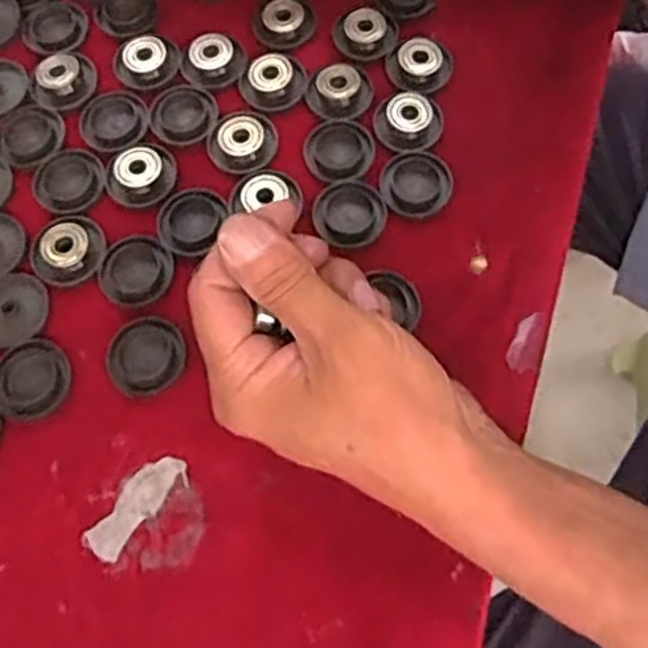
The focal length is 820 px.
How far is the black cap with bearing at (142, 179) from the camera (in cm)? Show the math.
Edge pixels: (107, 177), (177, 176)
Actual size ≈ 3.3 cm
Apparent size = √((177 - 107)² + (177 - 176)²) = 70 px
Depth = focal length × actual size / apparent size = 820 × 3.3 / 70 = 38.7 cm
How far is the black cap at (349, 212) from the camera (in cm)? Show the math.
Edge pixels: (311, 214), (387, 214)
Actual size ≈ 3.5 cm
Apparent size = 387 - 311 = 76 px
Depth = focal length × actual size / apparent size = 820 × 3.5 / 76 = 37.8 cm
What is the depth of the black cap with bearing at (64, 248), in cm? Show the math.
Edge pixels: (31, 252), (105, 252)
Actual size ≈ 3.4 cm
Apparent size = 105 - 31 = 74 px
Depth = focal length × actual size / apparent size = 820 × 3.4 / 74 = 37.7 cm
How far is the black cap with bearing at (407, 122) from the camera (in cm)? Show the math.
Edge pixels: (373, 122), (442, 122)
Actual size ≈ 3.3 cm
Apparent size = 442 - 373 = 69 px
Depth = focal length × actual size / apparent size = 820 × 3.3 / 69 = 39.2 cm
